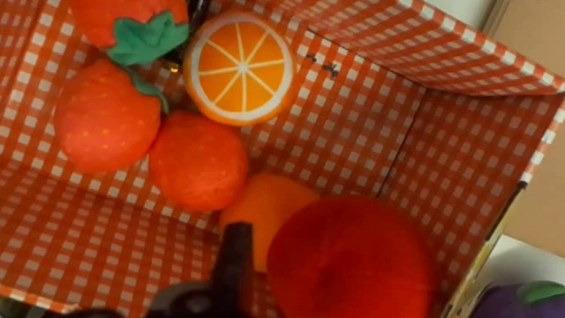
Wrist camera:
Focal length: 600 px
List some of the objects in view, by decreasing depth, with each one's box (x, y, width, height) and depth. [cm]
1. orange plush toy: [219, 174, 100, 98], 31.1 cm
2. orange plush toy: [149, 111, 99, 100], 28.8 cm
3. orange slice toy: [183, 11, 111, 115], 28.4 cm
4. red strawberry toy: [53, 59, 115, 114], 27.1 cm

